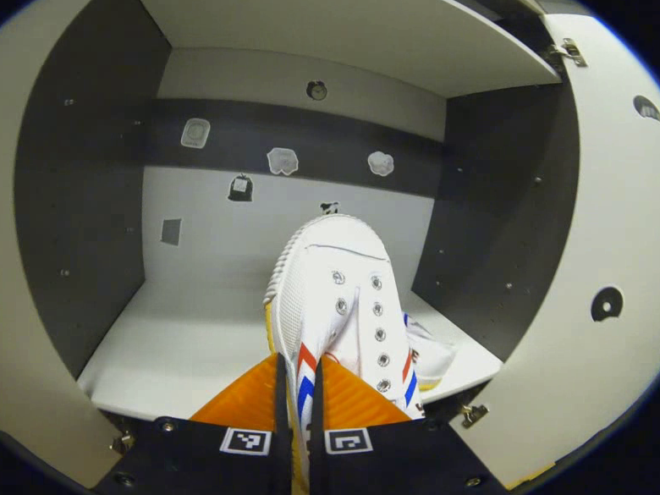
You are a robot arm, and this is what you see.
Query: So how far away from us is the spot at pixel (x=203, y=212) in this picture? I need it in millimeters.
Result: The z-distance from the camera to the spot at pixel (x=203, y=212) is 363 millimetres.
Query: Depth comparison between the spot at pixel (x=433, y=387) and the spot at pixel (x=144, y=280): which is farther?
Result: Of the spot at pixel (x=433, y=387) and the spot at pixel (x=144, y=280), the one sitting further away is the spot at pixel (x=144, y=280).
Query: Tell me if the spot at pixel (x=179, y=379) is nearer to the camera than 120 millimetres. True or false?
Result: False
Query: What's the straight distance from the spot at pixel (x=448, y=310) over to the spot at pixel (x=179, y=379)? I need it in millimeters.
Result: A straight line from the spot at pixel (x=448, y=310) to the spot at pixel (x=179, y=379) would be 415 millimetres long.
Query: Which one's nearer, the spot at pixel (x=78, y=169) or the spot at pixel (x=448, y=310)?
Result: Between the spot at pixel (x=78, y=169) and the spot at pixel (x=448, y=310), the one that comes first in depth is the spot at pixel (x=78, y=169).
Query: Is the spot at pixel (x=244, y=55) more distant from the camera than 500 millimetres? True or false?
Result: False
